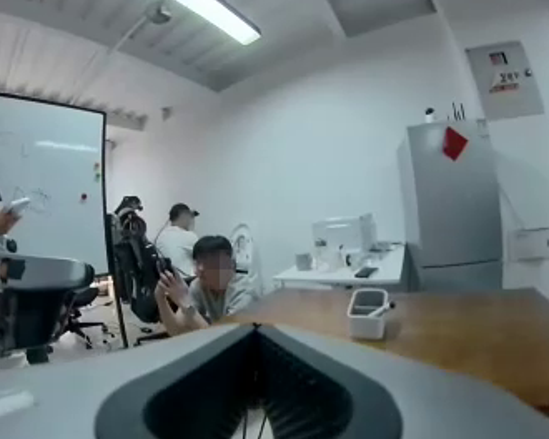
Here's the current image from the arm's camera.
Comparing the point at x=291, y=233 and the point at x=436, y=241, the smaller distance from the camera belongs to the point at x=436, y=241.
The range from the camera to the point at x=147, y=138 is 4.04 meters.
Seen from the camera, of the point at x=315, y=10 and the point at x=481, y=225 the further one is the point at x=315, y=10.
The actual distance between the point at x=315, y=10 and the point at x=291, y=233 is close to 2.22 meters.
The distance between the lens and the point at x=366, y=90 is 2.08 meters.
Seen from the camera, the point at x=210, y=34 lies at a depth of 2.16 meters.
